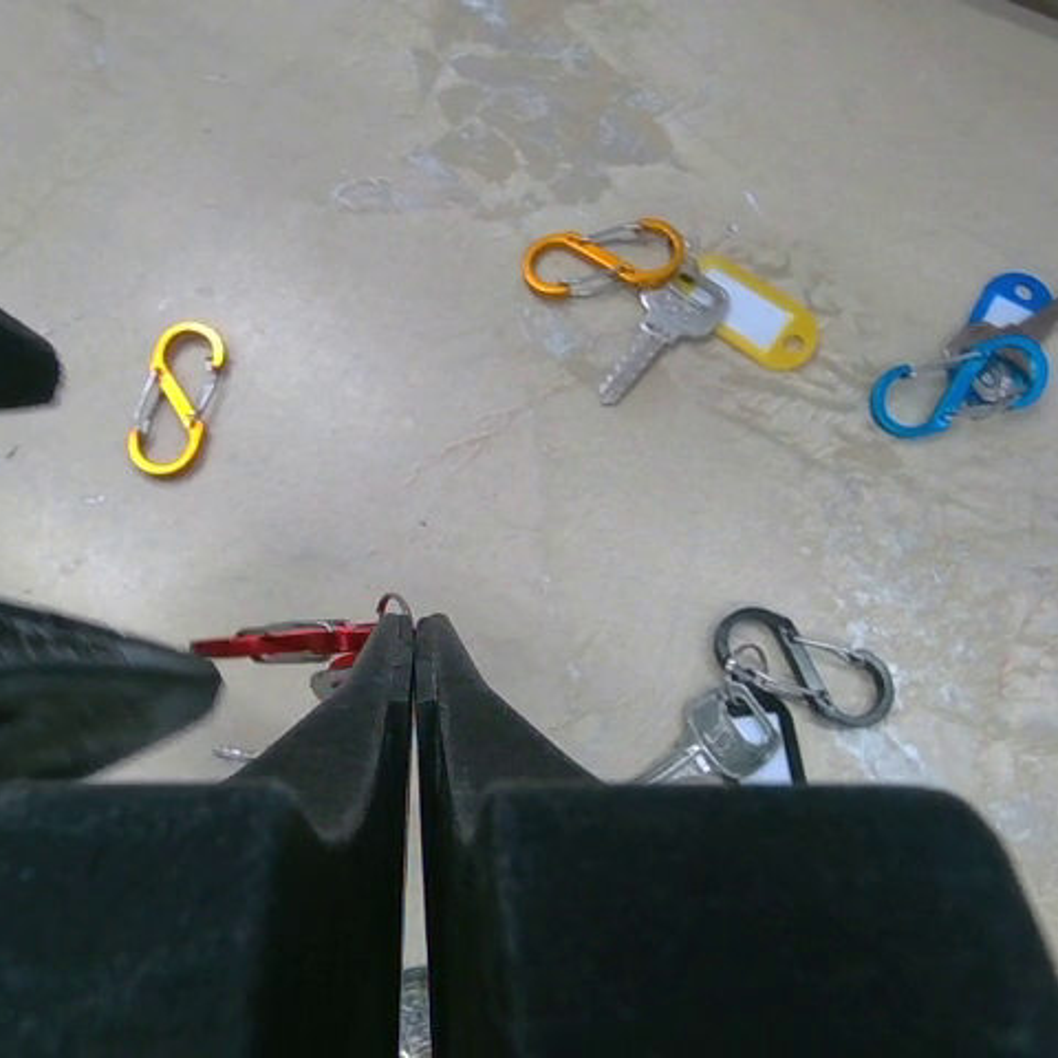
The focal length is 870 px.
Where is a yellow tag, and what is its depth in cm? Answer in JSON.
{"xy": [770, 325], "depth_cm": 27.1}
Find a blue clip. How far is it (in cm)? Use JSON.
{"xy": [1015, 351], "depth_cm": 26.1}
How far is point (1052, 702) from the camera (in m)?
0.244
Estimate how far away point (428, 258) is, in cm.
28.5
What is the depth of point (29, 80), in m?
0.308
